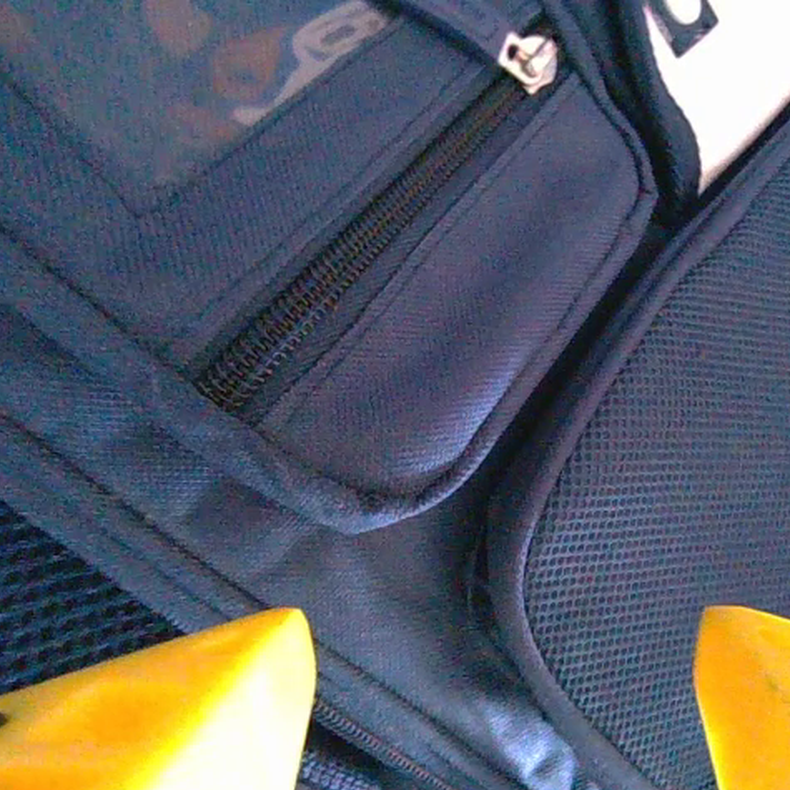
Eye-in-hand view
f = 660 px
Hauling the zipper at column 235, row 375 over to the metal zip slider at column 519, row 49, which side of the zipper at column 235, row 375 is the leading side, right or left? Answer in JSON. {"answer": "right"}
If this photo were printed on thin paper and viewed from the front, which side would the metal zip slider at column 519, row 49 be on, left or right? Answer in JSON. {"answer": "right"}
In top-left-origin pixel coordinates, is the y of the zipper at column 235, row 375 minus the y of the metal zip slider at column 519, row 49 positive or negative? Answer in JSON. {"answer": "positive"}
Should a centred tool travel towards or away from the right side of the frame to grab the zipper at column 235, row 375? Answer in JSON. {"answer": "away from"}
